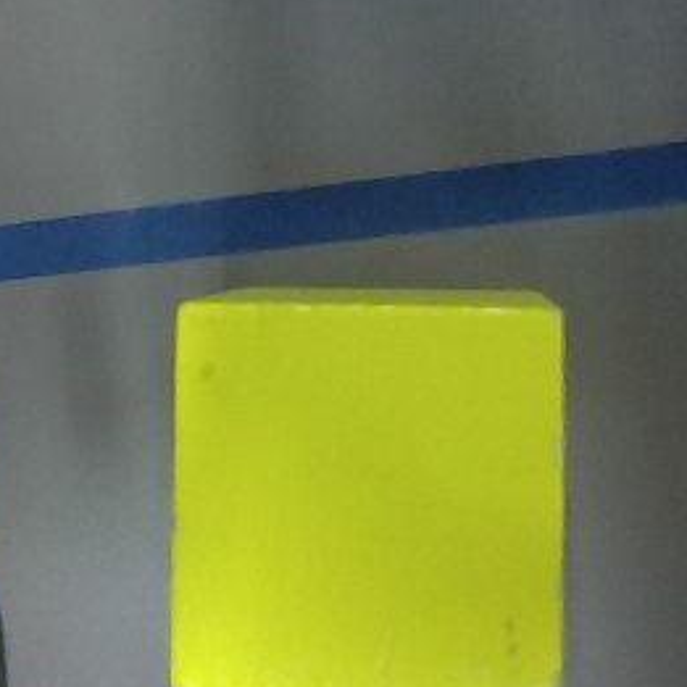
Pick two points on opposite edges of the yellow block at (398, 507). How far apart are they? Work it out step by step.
Actual size ≈ 5.3 cm
Endpoints: (175, 504), (565, 510)
Size in pixels = √((565 − 175)² + (510 − 504)²) = 390 px
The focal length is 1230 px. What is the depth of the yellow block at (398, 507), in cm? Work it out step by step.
Distance = focal length × actual size ÷ size in pixels = 1230 × 5.3 ÷ 390 = 16.7 cm
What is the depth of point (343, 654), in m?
0.17
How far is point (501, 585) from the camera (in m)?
0.16
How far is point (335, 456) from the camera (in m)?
0.17
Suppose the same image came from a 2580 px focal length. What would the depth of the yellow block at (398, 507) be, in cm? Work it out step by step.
Distance = focal length × actual size ÷ size in pixels = 2580 × 5.3 ÷ 390 = 35.1 cm
